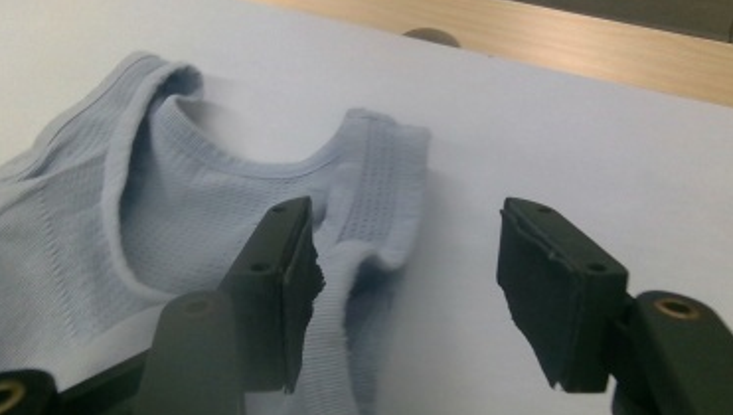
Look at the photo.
Query: Compared with the spot at pixel (548, 36), is the spot at pixel (714, 249) farther from the camera? True or false?
Result: false
Query: Estimate how far from the lens the spot at pixel (641, 218) is. (Unit: centimeters) Number only.
Result: 21.9
Query: How far does the camera sit from the spot at pixel (326, 129) (centimeters)? Number only.
Result: 25.2
